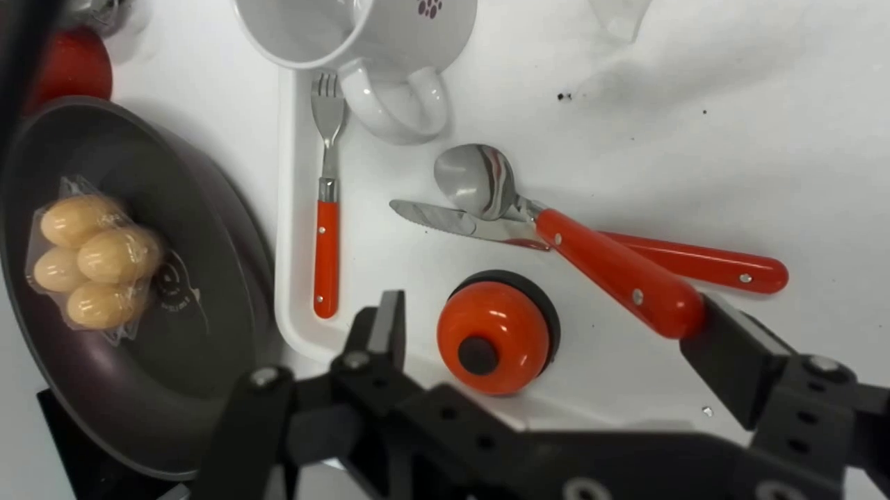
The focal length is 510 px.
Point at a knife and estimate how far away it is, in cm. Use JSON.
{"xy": [685, 257], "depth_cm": 24.5}
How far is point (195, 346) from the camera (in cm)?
45.8
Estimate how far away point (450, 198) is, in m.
0.30
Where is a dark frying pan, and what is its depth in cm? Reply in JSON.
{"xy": [188, 382], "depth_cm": 47.2}
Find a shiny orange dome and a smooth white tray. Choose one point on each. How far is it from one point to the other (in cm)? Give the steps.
Shiny orange dome: pixel (504, 313), depth ≈ 27.1 cm
Smooth white tray: pixel (286, 209), depth ≈ 35.1 cm
Offset in the image plane ≈ 15.3 cm
Depth offset = 35.1 - 27.1 = 8.0 cm
Straight-line distance = √(offset in the image plane² + depth offset²) = √(15.3² + 8.0²) = 17.3 cm
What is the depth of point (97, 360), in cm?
50.2
